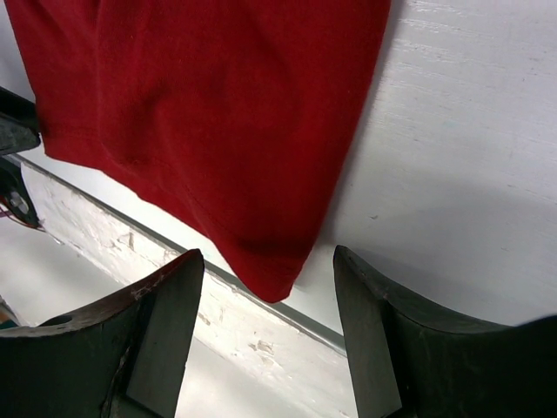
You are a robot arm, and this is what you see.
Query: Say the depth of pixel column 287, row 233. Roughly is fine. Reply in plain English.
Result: 150 millimetres.
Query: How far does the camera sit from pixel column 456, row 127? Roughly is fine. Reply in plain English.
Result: Depth: 103 millimetres.
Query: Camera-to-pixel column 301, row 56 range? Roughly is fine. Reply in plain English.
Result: Its depth is about 111 millimetres.
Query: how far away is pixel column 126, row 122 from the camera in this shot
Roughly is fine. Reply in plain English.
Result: 148 millimetres, roughly.
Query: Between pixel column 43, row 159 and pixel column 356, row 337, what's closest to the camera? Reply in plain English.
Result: Pixel column 356, row 337 is closer.
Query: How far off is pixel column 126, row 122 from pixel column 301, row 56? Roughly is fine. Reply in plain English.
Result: ~83 millimetres
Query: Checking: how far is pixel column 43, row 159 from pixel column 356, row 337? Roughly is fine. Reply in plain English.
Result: Around 304 millimetres, point to point.
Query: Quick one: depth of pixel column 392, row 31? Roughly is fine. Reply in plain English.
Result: 100 millimetres or so.
